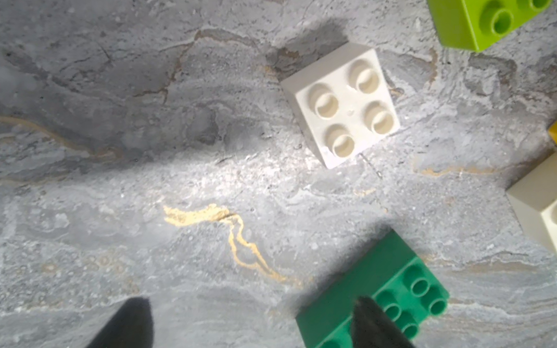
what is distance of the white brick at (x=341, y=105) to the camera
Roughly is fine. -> 12 cm
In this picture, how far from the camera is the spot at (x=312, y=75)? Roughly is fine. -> 12 cm
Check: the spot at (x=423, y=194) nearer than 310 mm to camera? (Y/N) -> Y
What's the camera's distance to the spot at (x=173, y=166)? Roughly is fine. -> 14 cm
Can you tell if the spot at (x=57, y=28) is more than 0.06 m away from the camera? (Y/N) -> Y
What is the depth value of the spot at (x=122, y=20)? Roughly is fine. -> 11 cm
